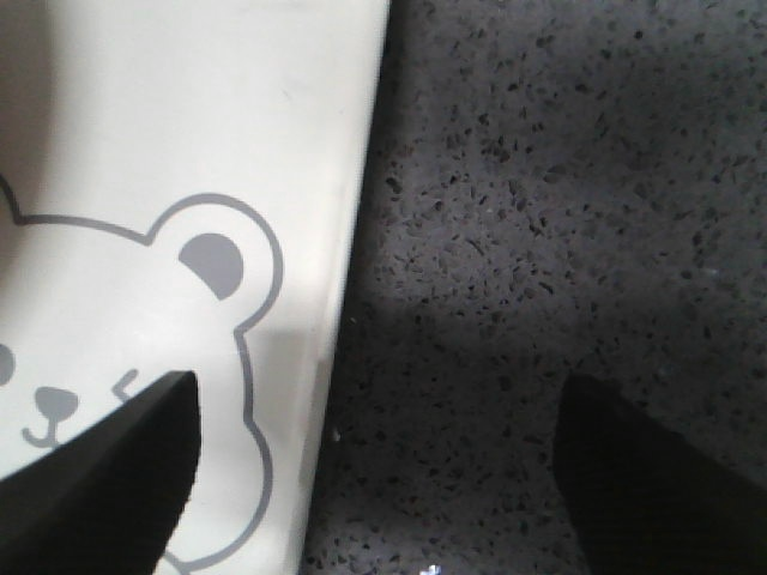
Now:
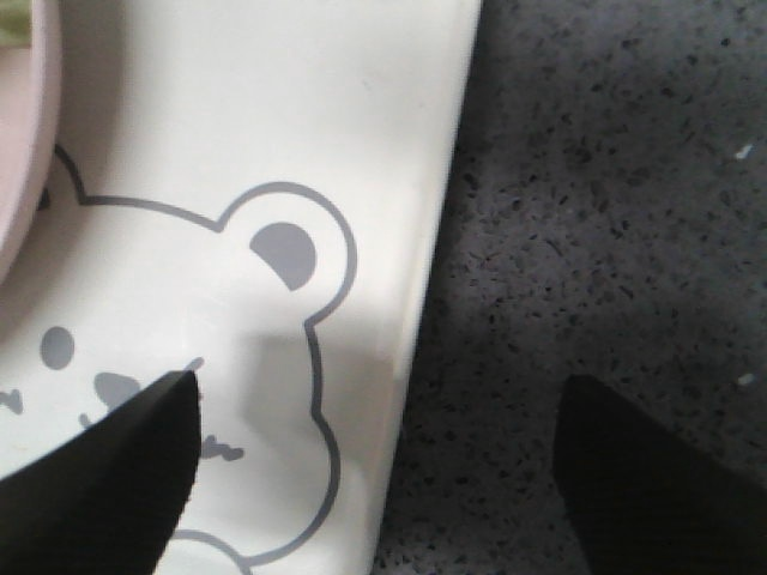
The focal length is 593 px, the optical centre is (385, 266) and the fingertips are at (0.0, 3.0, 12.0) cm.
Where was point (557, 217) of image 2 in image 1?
[478, 217]
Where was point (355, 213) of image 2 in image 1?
[278, 221]
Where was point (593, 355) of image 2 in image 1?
[516, 351]
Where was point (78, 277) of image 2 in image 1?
[19, 294]
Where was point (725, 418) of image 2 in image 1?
[648, 409]
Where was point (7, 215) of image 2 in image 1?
out of view
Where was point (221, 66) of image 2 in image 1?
[147, 82]
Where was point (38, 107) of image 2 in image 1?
out of view
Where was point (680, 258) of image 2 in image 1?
[598, 252]
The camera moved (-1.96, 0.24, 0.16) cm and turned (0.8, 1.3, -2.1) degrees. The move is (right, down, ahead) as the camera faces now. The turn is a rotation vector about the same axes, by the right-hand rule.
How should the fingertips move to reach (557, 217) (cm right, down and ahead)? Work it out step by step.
In image 1: (478, 217)
Lens distortion: small
Corrected for the turn = (478, 217) rotated by (-0.8, -1.3, 2.1) degrees = (466, 229)
Disparity in x = 466 - 557 = -91 px
Pixels from centre = 466 - 385 = 81 px
Depth = (focal length · move right - pixels from centre · move ahead) / disparity = (593 · (-1.96) - 81 · 0.16) / (-91) = (-1162.28 - 12.96) / (-91) = -1175.24 / (-91) = 12.9 cm
Right of the camera = (x - centre x) · depth / focal length = (557 - 385) · 12.9 / 593 = 3.7 cm
Down from the camera = (y - centre y) · depth / focal length = (217 - 266) · 12.9 / 593 = -1.1 cm
From the fingertips = (right, down, depth) - fingertips = (3.7, -1.1, 12.9) - (0.0, 3.0, 12.0) = (3.7, -4.1, 0.9) cm
Would closing now pinch that exact spot? no
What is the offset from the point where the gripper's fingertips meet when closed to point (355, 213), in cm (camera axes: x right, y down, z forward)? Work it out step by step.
In image 1: (278, 221)
Lens distortion: small
Corrected for the turn = (278, 221) rotated by (-0.8, -1.3, 2.1) degrees = (266, 225)
Disparity in x = 266 - 355 = -89 px
Pixels from centre = 266 - 385 = -119 px
Depth = (focal length · move right - pixels from centre · move ahead) / disparity = (593 · (-1.96) - (-119) · 0.16) / (-89) = (-1162.28 - (-19.04)) / (-89) = -1143.24 / (-89) = 12.8 cm
Right of the camera = (x - centre x) · depth / focal length = (355 - 385) · 12.8 / 593 = -0.6 cm
Down from the camera = (y - centre y) · depth / focal length = (213 - 266) · 12.8 / 593 = -1.1 cm
From the fingertips = (right, down, depth) - fingertips = (-0.6, -1.1, 12.8) - (0.0, 3.0, 12.0) = (-0.6, -4.1, 0.8) cm
Would closing now pinch that exact spot? no
